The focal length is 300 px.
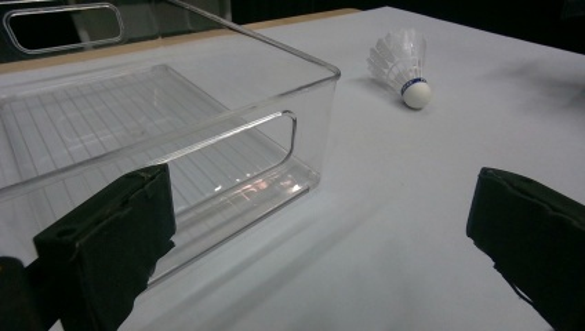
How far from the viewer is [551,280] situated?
6.5 centimetres

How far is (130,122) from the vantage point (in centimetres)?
24.7

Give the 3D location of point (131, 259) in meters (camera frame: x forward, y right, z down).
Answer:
(0.066, -0.036, 0.021)

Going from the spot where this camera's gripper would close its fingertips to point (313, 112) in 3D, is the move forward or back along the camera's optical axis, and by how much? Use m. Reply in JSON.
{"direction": "forward", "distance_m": 0.043}

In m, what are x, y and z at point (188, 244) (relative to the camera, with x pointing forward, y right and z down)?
(0.151, -0.053, 0.040)

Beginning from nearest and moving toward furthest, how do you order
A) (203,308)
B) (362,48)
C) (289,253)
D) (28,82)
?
(203,308) → (289,253) → (28,82) → (362,48)

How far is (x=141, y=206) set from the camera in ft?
0.229

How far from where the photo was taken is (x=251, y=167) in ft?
0.699

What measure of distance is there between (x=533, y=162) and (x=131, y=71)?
38.7 cm

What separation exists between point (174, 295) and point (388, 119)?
0.742 ft

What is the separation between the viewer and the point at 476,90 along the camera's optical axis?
342 mm

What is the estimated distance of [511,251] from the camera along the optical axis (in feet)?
0.241

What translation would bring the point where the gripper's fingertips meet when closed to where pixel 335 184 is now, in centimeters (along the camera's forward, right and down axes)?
(9.3, 2.0, 0.5)

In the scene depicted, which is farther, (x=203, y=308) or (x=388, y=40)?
(x=388, y=40)

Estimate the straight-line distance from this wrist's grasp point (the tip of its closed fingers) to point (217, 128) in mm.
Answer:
48

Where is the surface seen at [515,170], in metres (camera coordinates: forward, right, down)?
(0.232, 0.174, 0.004)

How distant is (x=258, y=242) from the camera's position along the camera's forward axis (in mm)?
167

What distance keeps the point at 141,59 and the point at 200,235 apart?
27.1cm

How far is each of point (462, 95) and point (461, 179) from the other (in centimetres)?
15.4

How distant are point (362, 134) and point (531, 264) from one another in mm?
194

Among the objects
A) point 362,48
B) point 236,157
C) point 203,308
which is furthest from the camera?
point 362,48

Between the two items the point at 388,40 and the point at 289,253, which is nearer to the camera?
the point at 289,253

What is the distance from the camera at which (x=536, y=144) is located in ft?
0.856

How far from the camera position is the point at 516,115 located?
30.1 cm

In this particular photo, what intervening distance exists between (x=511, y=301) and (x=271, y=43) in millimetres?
195

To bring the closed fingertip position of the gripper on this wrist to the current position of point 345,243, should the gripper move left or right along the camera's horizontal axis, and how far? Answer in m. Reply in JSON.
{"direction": "right", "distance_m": 0.021}

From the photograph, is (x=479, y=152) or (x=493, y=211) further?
(x=479, y=152)
